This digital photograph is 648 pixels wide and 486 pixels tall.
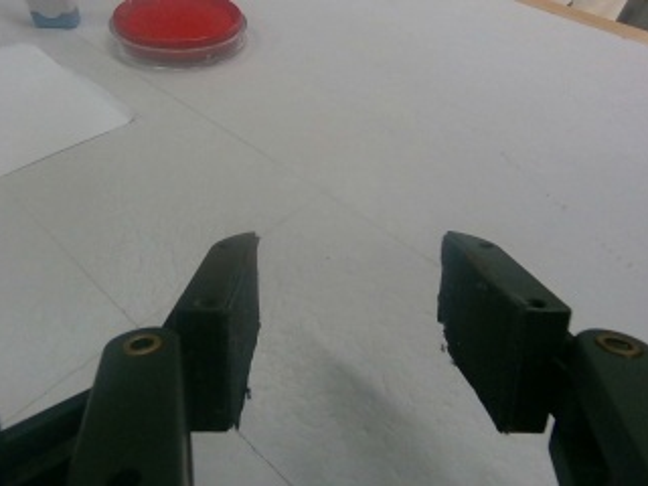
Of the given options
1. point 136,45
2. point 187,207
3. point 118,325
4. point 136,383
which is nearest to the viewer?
point 136,383

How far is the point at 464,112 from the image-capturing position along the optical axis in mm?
244

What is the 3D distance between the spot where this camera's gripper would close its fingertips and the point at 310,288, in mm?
44

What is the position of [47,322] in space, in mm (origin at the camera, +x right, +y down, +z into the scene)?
(-88, 25, 136)

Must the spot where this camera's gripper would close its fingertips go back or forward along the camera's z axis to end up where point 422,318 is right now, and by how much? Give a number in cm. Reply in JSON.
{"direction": "forward", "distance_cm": 3.8}

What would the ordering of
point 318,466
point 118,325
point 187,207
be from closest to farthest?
point 318,466 < point 118,325 < point 187,207

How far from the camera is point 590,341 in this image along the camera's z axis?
6.8cm

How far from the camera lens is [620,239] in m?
0.18

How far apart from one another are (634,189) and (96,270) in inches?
9.30

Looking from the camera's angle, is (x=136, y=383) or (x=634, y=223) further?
(x=634, y=223)

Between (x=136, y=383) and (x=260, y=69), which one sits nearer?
(x=136, y=383)

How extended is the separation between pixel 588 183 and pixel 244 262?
0.619 ft

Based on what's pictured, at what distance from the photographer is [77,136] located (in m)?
0.20

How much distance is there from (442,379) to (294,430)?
0.157 feet

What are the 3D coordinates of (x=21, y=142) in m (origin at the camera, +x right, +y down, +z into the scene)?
(-0.135, -0.045, 0.190)

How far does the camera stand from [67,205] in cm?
16.9

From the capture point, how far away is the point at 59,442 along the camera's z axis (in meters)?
0.06

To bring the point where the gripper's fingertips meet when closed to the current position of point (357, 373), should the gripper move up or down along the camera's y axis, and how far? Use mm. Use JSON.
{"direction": "down", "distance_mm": 31}

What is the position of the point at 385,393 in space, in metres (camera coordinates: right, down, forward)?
(0.018, 0.045, 0.131)

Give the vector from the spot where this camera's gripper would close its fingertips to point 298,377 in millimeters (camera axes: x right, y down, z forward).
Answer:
(-13, 32, 19)

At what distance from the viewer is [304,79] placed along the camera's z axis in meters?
0.25

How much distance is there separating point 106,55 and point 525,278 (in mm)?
259

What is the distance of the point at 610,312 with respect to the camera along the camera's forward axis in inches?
6.22

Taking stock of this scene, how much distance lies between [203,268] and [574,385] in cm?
6.6

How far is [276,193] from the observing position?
186 mm

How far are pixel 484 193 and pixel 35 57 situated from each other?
0.820 feet

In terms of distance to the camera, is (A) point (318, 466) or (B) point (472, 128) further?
(B) point (472, 128)
